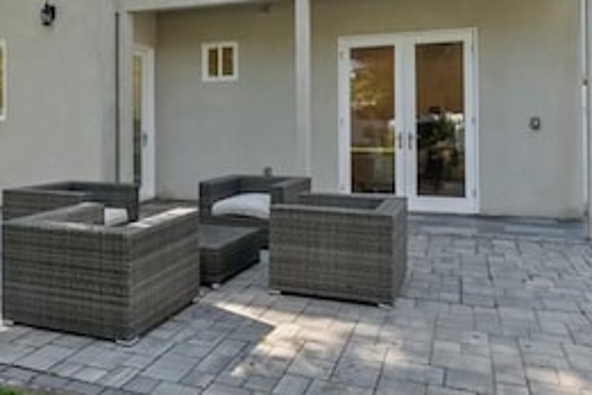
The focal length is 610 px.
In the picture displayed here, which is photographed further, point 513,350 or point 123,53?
point 123,53

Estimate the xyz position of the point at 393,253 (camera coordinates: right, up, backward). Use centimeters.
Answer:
(68, -37, -468)

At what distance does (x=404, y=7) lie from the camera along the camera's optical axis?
8.30 meters

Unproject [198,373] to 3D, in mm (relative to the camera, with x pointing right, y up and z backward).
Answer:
(-562, -944, -3477)

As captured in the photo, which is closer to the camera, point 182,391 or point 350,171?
point 182,391

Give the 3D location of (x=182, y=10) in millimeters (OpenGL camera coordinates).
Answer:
(-1743, 2855, -8804)

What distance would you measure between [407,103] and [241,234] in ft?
12.7

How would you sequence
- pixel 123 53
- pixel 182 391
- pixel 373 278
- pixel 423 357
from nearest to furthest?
pixel 182 391 → pixel 423 357 → pixel 373 278 → pixel 123 53

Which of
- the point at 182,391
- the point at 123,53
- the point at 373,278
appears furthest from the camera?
the point at 123,53

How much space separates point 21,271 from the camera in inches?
157

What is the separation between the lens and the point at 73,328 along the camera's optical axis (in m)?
3.93

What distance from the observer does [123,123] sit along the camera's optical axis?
832 centimetres

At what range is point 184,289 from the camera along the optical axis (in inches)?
177

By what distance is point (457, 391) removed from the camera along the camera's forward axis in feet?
11.2

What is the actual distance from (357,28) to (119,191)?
4.27 m

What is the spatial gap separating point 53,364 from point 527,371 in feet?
8.74

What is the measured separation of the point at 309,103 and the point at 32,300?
16.4 ft

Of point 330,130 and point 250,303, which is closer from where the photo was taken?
point 250,303

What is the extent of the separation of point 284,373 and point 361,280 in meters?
1.36

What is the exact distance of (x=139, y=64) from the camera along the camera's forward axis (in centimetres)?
918

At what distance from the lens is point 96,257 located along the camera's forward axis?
3.80m

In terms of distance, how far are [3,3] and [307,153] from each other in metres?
5.11

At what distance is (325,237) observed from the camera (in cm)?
476
